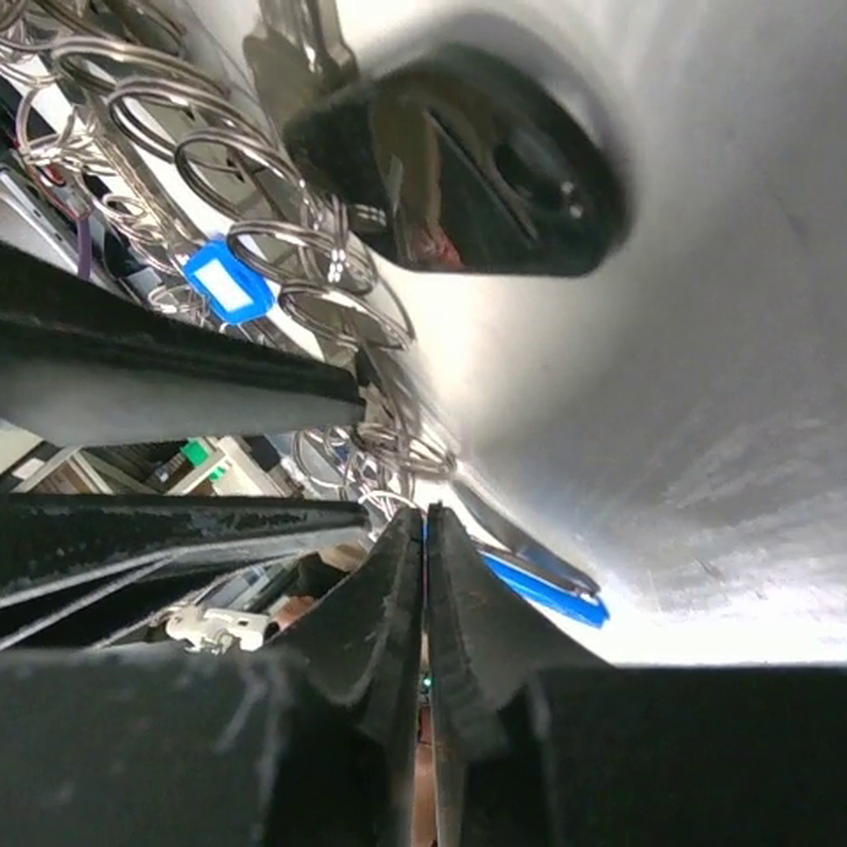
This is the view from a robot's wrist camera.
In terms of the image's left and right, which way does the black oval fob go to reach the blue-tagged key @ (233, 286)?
Left
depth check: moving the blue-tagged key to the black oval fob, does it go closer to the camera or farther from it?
Closer
